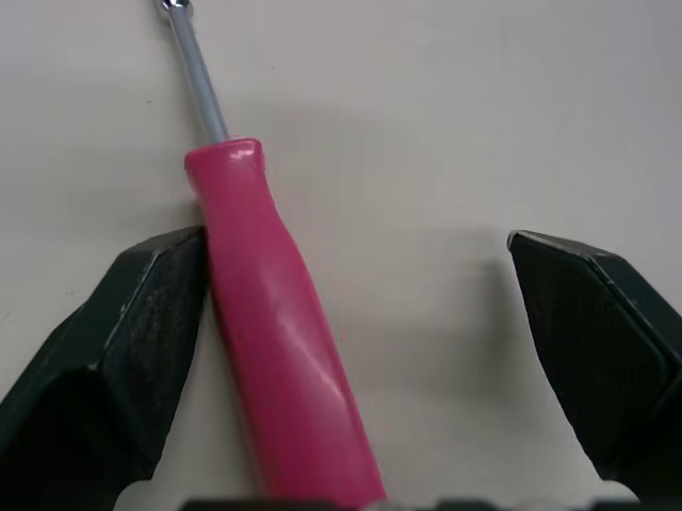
Q: Determine whether point <304, 232> is positioned farther from the camera than the glossy pink-handled screwdriver located at <279, 352>. (yes/no)
A: yes
Q: Ranking point <113, 292> and point <440, 365> by distance from the camera, which comes out farther? Reply in plain English.
A: Measured from the camera, the farther of point <113, 292> and point <440, 365> is point <440, 365>.
Q: Estimate depth: point <100, 419>. Use cm. Reply in plain English.
A: Judging by eye, point <100, 419> is 5.7 cm from the camera.
Q: Please compute the straight-line distance between the glossy pink-handled screwdriver located at <279, 352> and point <304, 232>. Use cm. Reply in plain English.
A: Measured in 3D, the distance from the glossy pink-handled screwdriver located at <279, 352> to point <304, 232> is 3.7 cm.
Q: distance from point <440, 365> to point <197, 482>, in cm? Reply in plain English.
A: The distance separating point <440, 365> and point <197, 482> is roughly 5.6 cm.
Q: How far from the camera would you say point <137, 430> is, in cm? Reply in plain English.
A: The z-distance from the camera to point <137, 430> is 6.1 cm.
Q: I want to know how far point <248, 302> is from the camera. Use cm. Reply in plain English.
A: In camera coordinates, point <248, 302> has a depth of 8.1 cm.
Q: For this image, determine the depth of point <197, 482>. Use cm. Reply in plain English.
A: Along the camera's viewing axis, point <197, 482> is 8.0 cm out.
